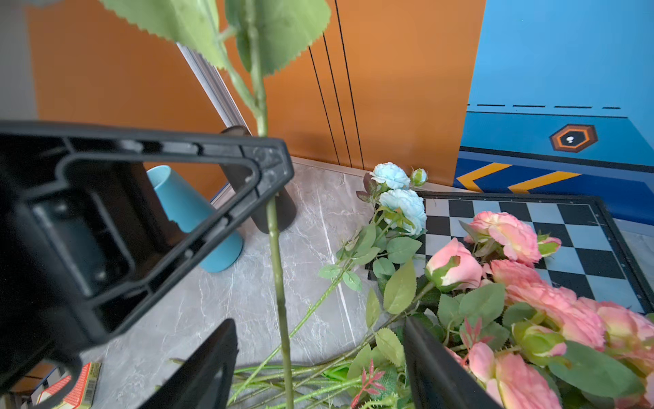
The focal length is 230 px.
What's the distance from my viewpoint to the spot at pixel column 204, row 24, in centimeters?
roughly 8.6 cm
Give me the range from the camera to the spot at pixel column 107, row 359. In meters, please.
roughly 0.432 m
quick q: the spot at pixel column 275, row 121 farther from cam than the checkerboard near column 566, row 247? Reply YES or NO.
YES
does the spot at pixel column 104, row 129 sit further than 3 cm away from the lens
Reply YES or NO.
YES
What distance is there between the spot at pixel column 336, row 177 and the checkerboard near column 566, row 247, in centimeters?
roughly 40.5 cm
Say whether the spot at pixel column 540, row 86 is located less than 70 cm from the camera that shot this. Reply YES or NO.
YES
